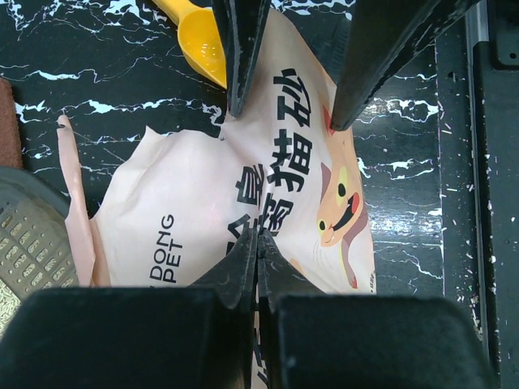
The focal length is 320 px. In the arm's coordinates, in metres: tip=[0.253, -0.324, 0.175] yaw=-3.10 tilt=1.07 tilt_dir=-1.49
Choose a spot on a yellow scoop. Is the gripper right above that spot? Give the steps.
Yellow scoop: at (199, 36)
Spot straight below the gripper: (269, 251)
Gap right in the picture ≈ -0.070 m
Gap up in the picture ≈ 0.210 m
Picture right, in the arm's axes = (cos(yaw), sin(yaw)) = (cos(-3.10), sin(-3.10)) = (-0.999, -0.042)
Picture up, in the arm's axes = (-sin(yaw), cos(yaw)) = (0.042, -0.999)
Move = gap right * picture right + gap up * picture up = -0.070 * (-0.999, -0.042) + 0.210 * (0.042, -0.999) = (0.079, -0.207) m
New position = tip + move = (0.253, -0.324) + (0.079, -0.207) = (0.332, -0.531) m
Length of the move = sqrt(0.079^2 + (-0.207)^2) = 0.222 m
Lined up (within 0.02 m)? 0.222 >= 0.02, so no
